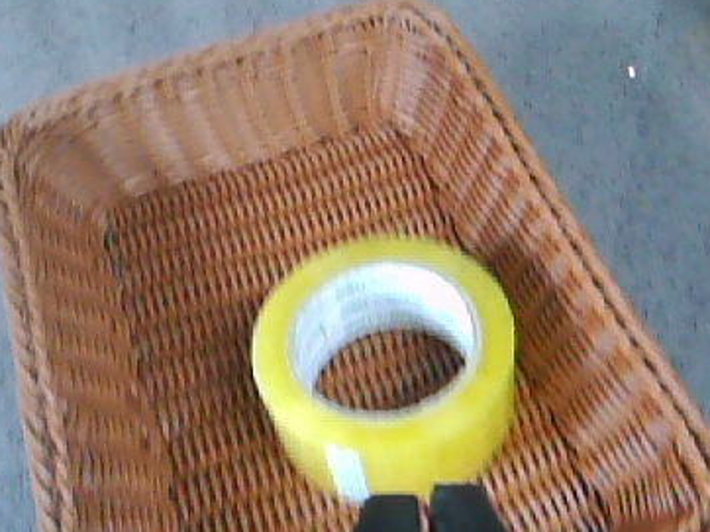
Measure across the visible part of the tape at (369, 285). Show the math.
Actual size ≈ 10.3 cm
Edge pixels: (256, 379), (513, 356)
Apparent size = √((513 − 256)² + (379 − 356)²) = 258 px
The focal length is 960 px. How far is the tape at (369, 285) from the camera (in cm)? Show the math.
Distance = focal length × actual size / apparent size = 960 × 10.3 / 258 = 38.3 cm
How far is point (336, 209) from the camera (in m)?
0.49
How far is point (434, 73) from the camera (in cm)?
48.7
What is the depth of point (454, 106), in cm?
47.5
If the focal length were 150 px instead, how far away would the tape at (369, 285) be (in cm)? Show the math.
Distance = focal length × actual size / apparent size = 150 × 10.3 / 258 = 6.0 cm
